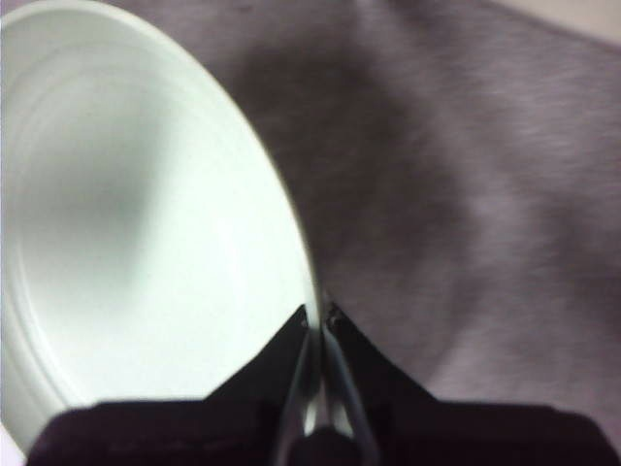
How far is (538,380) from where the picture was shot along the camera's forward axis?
15.8 centimetres

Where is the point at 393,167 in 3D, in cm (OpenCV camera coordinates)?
(3.2, -2.7, 18.6)

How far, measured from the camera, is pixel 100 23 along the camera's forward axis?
0.464 ft

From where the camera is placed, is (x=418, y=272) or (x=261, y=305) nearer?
(x=261, y=305)

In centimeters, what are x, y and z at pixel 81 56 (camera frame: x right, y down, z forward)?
(-8.5, -6.2, 15.7)

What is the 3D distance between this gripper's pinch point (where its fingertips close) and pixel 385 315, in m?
0.055

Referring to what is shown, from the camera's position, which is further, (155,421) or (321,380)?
(321,380)

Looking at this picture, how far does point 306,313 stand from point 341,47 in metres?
0.136

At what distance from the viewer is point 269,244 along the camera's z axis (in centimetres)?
14.7

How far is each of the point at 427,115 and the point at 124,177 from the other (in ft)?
0.410

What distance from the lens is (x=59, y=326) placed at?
199mm

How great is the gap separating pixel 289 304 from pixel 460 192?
81 mm

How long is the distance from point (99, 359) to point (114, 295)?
0.031 meters

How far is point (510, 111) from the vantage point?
169 millimetres

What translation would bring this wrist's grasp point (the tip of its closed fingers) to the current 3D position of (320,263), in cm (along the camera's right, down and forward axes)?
(0.1, -1.1, 6.4)

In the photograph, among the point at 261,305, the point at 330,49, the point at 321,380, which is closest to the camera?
the point at 321,380

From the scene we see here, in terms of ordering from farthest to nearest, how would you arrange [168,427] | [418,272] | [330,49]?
[330,49], [418,272], [168,427]

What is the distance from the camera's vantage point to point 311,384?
0.113m

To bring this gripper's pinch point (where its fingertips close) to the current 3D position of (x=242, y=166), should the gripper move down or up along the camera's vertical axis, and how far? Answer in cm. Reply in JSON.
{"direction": "up", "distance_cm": 4.8}

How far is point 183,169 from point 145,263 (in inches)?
1.74

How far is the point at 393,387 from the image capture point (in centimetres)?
8.5

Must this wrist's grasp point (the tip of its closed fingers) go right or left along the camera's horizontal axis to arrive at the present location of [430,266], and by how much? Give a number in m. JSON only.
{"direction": "right", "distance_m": 0.045}

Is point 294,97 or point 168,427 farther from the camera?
point 294,97

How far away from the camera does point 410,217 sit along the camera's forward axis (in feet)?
0.592

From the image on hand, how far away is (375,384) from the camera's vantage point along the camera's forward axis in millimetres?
86

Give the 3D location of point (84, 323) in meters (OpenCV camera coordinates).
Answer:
(-0.103, 0.041, 0.193)

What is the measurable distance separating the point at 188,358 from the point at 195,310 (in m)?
0.020
